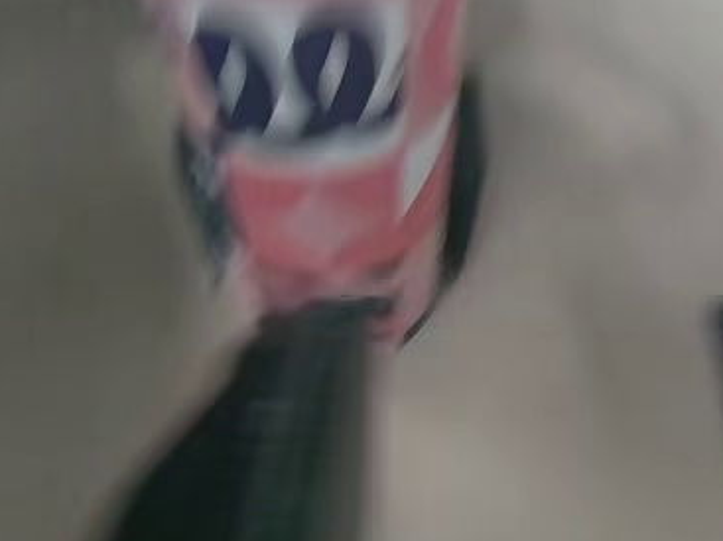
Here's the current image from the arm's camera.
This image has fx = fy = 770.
The distance of the spot at (298, 16) from the paper cup seen at (312, 113) is about 2.2cm.
Given the spot at (235, 244) and the spot at (406, 0), the farther one from the lens is the spot at (235, 244).
Looking through the camera, the spot at (261, 67) is about 14.2cm away.
The estimated distance from the spot at (280, 262) to the spot at (406, 0) is 8.0cm.
